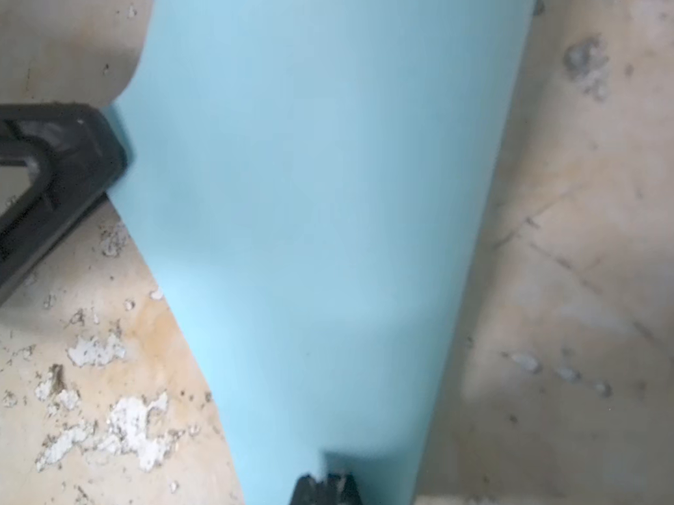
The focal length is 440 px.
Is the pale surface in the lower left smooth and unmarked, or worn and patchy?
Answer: Worn and patchy
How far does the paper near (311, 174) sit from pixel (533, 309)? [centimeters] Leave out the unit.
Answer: 4.7
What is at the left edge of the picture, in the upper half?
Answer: It is a black, angular piece that looks like hard plastic, with an opening in it.
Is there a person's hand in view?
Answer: No, no hand is visible.
